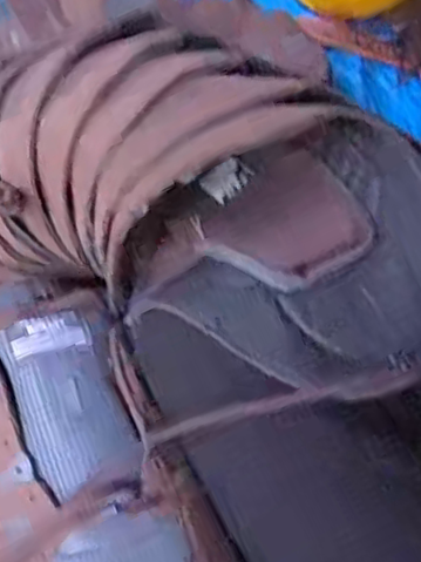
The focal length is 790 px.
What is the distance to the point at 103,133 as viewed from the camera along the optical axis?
471 mm

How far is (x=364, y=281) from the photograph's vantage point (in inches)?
16.74

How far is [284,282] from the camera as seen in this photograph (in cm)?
42.2

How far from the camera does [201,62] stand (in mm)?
461

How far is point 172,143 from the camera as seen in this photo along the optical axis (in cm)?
46.2

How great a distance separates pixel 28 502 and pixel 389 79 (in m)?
0.740

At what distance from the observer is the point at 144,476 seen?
16.24 inches

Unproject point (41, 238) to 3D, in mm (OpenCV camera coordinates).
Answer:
(-111, -28, 516)

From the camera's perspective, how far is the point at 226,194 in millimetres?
475

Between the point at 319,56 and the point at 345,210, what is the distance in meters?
0.443

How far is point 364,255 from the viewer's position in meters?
0.426

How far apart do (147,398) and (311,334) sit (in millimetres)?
98

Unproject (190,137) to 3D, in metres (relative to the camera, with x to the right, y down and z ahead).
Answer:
(-0.012, -0.084, 0.459)

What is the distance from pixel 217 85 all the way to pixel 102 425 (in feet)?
0.667

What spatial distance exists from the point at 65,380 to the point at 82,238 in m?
0.108

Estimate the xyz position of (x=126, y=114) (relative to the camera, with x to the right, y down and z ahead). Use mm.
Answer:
(-50, -100, 466)

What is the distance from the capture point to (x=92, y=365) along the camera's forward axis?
424 millimetres
